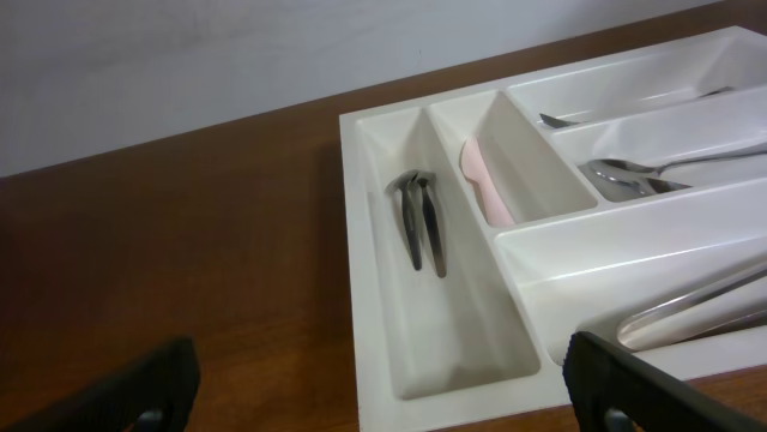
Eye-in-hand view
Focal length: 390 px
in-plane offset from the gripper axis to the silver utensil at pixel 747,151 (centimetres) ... 31.6 right; 2.5 down
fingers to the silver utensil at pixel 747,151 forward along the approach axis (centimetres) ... 25.7
